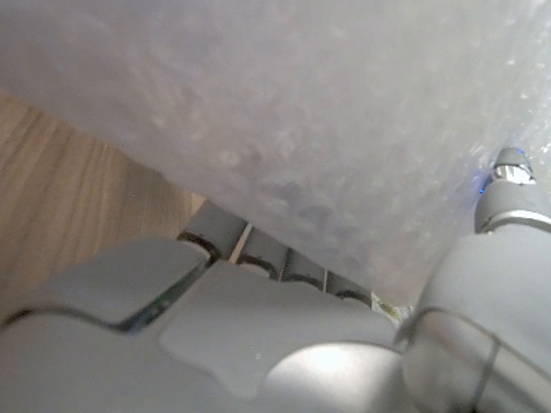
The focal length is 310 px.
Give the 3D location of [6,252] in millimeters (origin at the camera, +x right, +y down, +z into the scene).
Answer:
(-115, 19, 156)

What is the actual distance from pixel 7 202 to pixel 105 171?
72mm

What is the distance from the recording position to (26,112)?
20.4 centimetres

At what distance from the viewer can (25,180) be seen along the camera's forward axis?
180 mm

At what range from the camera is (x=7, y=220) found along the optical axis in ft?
0.535

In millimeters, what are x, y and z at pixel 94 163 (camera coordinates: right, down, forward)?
(-118, -26, 230)

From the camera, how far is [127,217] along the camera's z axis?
23.0 cm

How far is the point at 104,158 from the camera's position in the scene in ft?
0.795

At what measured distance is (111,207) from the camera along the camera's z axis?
0.725 feet

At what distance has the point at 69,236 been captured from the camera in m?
0.184

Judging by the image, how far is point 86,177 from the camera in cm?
21.7

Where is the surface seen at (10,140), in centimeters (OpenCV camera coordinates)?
(-13.4, -3.1, 18.5)

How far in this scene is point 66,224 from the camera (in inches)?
7.34
